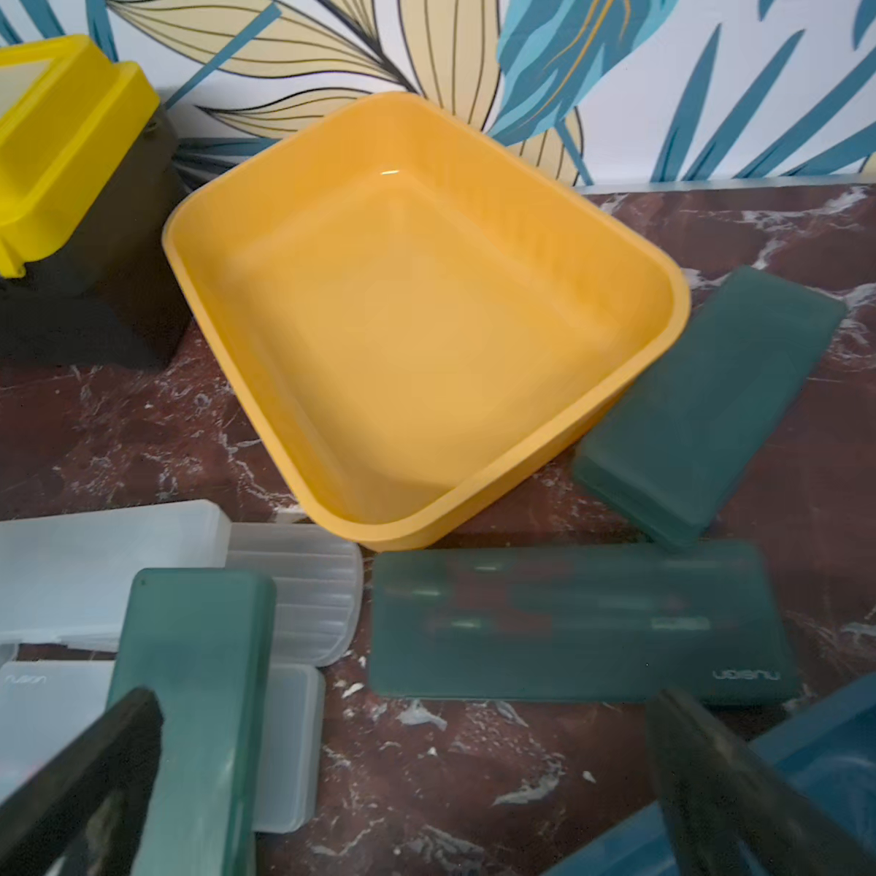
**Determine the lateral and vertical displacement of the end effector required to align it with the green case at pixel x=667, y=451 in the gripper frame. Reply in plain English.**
It's 137 millimeters right and 34 millimeters down.

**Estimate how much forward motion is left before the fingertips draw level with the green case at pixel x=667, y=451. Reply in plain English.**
Still 162 millimeters.

